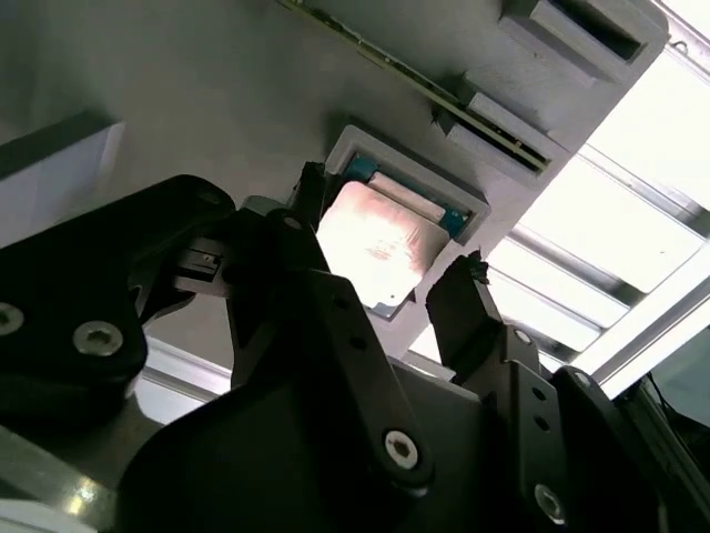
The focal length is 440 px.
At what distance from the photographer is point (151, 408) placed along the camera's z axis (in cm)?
24.2

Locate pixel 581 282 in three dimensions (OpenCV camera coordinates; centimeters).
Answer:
(9.9, 0.8, 18.9)

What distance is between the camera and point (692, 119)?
152mm

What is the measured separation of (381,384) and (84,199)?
141 millimetres

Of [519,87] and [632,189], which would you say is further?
[632,189]

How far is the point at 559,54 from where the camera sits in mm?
135

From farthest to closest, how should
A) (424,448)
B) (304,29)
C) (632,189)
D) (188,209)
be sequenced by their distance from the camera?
1. (632,189)
2. (304,29)
3. (188,209)
4. (424,448)

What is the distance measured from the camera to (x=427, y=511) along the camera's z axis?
60mm

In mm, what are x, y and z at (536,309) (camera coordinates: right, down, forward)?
(83, 20, 198)

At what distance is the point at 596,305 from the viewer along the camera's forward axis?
0.640 feet

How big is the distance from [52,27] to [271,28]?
0.229 feet

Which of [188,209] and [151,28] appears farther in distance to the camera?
[151,28]

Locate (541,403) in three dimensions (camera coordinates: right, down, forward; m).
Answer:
(0.039, 0.029, 0.090)

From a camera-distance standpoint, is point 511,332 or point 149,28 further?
point 149,28

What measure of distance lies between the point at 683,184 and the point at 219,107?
173 millimetres

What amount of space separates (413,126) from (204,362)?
0.155 m

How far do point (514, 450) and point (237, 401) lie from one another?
0.046m

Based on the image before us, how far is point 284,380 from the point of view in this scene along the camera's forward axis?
76mm

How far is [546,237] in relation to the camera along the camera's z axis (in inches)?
7.00

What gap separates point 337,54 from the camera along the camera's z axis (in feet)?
0.456

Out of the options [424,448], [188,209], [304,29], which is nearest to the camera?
[424,448]

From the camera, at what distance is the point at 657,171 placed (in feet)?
0.531
